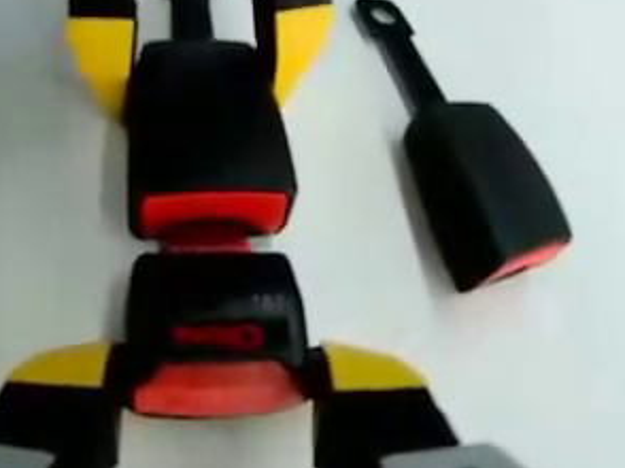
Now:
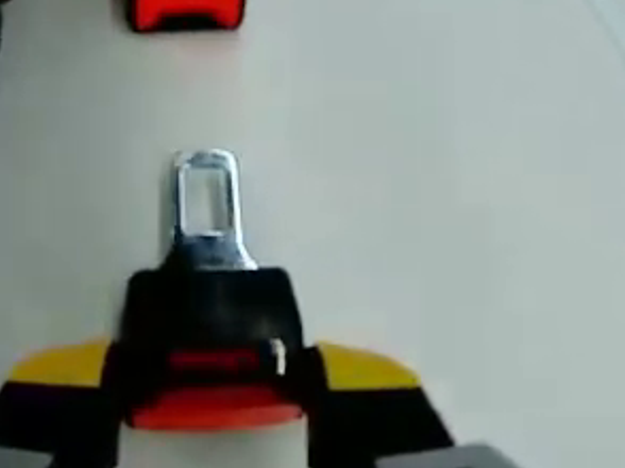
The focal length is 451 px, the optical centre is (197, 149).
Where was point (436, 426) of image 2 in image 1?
on the gripper
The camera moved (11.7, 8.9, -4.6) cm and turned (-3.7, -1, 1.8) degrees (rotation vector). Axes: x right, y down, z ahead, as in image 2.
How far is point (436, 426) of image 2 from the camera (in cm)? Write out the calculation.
In image 1: it moves with the camera, so can't triangulate
Estimated depth ≈ 6.5 cm
